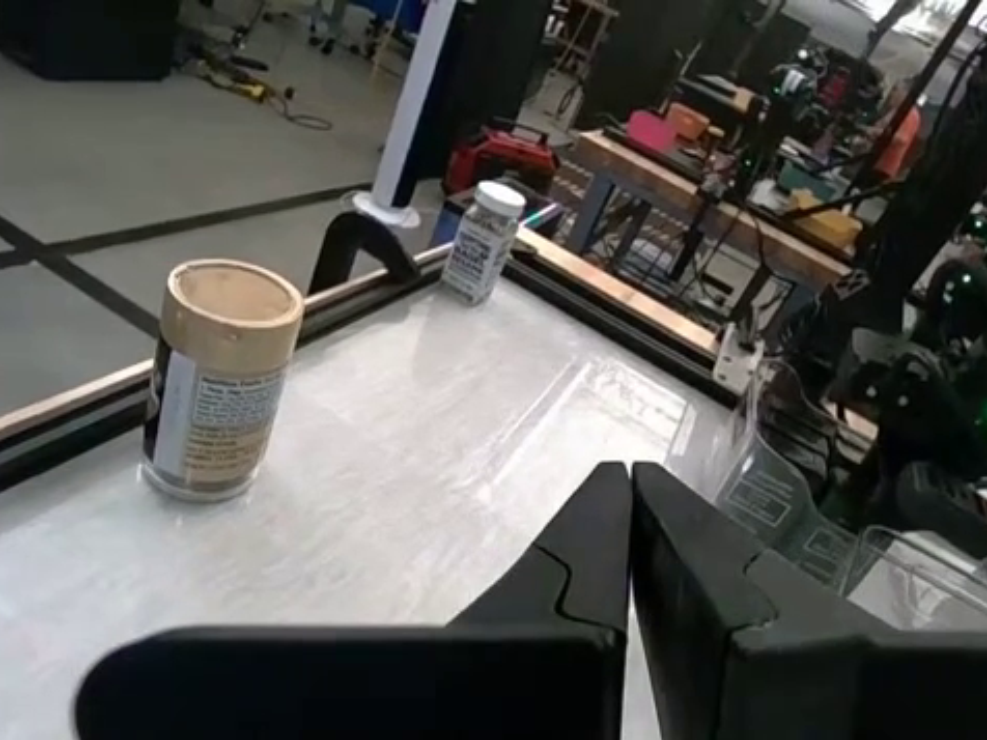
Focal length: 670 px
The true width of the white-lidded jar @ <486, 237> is 50 millimeters.
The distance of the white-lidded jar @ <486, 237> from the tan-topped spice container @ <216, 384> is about 349 millimeters.
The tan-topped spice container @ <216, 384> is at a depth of 303 millimeters.
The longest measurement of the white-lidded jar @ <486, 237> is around 112 millimeters.
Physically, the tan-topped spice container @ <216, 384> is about 122 millimeters in length.
